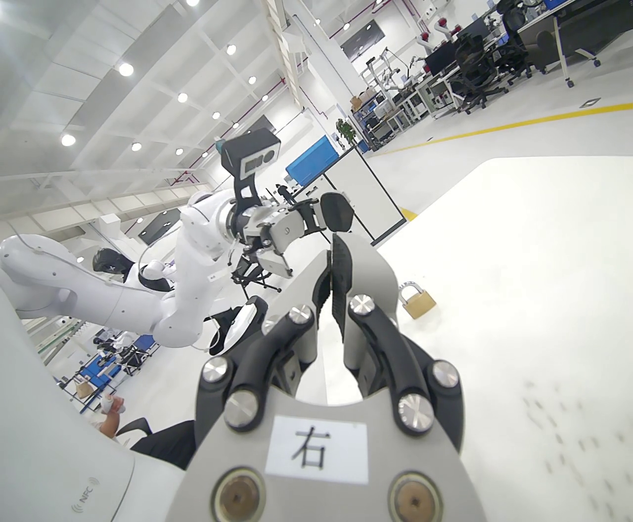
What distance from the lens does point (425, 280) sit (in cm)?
42.8

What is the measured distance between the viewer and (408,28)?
19.402 feet

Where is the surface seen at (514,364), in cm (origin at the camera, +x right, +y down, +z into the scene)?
(20.1, 12.4, 23.0)

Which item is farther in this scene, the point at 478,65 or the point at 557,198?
the point at 478,65

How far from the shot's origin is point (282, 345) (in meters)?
0.088

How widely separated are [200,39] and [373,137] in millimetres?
4507

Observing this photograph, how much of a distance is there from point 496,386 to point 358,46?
8.062 metres

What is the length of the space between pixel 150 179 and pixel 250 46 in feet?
14.380

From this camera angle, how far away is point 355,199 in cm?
230.0

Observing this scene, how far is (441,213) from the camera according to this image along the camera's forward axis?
0.562m

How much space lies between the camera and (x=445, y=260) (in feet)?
1.410

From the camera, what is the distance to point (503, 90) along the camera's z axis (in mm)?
3781

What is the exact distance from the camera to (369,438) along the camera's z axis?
0.062 metres

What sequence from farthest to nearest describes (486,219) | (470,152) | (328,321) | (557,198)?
(470,152), (328,321), (486,219), (557,198)

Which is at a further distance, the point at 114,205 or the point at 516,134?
the point at 114,205

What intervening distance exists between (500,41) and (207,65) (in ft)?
18.364

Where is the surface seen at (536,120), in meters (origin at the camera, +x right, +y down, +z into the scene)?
(2.187, -1.247, 2.244)

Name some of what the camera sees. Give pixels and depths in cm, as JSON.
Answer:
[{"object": "small brass padlock", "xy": [419, 300], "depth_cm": 36.8}]
